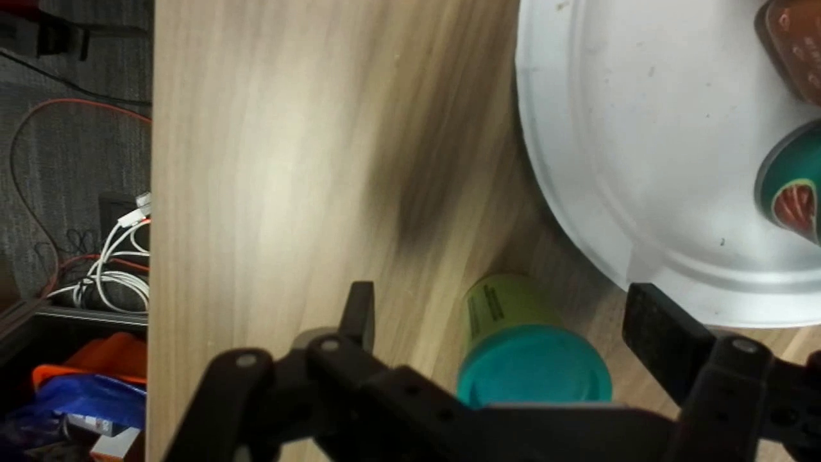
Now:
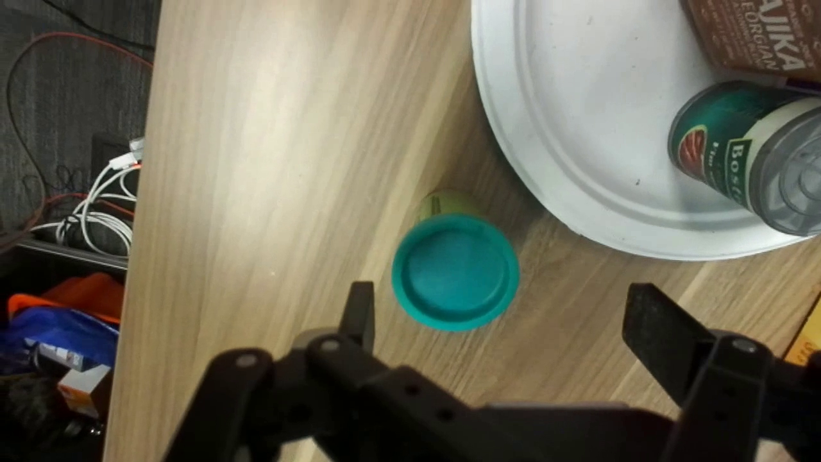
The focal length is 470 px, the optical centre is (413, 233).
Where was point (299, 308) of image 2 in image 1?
hidden
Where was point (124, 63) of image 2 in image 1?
[122, 121]
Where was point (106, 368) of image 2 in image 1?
[137, 430]
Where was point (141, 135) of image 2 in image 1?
[146, 190]
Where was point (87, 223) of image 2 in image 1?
[102, 283]
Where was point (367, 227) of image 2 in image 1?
[411, 322]
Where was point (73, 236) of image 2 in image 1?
[90, 297]
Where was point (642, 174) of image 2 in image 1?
[726, 232]
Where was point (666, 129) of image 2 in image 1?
[752, 177]
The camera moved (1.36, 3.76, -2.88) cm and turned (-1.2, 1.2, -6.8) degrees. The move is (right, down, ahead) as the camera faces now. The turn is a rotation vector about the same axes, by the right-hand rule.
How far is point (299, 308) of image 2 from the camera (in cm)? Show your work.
Same point in image 1: hidden, so can't triangulate
Depth ≈ 26.0 cm
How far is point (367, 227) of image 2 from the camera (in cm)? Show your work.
Same point in image 1: (411, 322)
Lens distortion: small
Corrected for the turn = (411, 322) rotated by (1.2, -1.2, 6.8) degrees = (391, 310)
Parallax in y = 310 − 227 = 83 px
Pixels from centre = 310 − 233 = 77 px
Depth = (focal length × move down − pixels from centre × move ahead) / parallax = (470 × 3.76 − 77 × (-2.88)) / 83 = (1767.2 − (-221.76)) / 83 = 1988.96 / 83 = 24.0 cm
